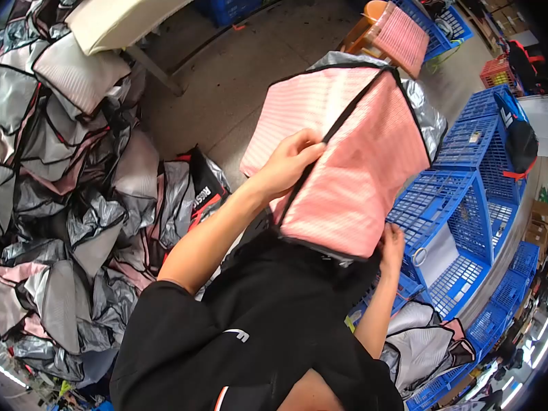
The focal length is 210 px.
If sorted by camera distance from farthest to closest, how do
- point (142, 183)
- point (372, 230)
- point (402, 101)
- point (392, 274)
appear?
point (142, 183) > point (392, 274) > point (372, 230) > point (402, 101)

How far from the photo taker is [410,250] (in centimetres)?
76.2

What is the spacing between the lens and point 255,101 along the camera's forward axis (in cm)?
103.4

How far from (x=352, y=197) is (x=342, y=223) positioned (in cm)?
4.9

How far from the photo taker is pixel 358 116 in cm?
29.0

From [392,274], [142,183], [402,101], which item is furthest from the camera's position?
[142,183]

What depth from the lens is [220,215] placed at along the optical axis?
33.3cm

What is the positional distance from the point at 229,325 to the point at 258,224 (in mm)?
287

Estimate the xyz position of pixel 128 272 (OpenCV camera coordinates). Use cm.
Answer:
(-71.4, 33.5, 81.6)

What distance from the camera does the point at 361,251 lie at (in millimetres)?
392

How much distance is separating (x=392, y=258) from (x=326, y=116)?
0.37 meters

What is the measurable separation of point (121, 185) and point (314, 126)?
2.532 ft

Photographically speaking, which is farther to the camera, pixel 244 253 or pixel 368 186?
pixel 244 253

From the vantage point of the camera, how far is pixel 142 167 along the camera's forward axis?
0.78 m

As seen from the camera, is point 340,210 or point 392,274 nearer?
point 340,210

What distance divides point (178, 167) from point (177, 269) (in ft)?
2.60

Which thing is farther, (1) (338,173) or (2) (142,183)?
(2) (142,183)

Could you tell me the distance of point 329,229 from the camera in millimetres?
358

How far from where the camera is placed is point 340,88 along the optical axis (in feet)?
1.14

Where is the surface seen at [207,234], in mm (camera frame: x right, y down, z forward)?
(-107, 47, 324)

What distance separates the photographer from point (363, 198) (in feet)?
1.20

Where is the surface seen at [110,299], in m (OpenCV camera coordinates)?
(-0.799, 0.473, 0.727)

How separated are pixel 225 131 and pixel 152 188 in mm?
486
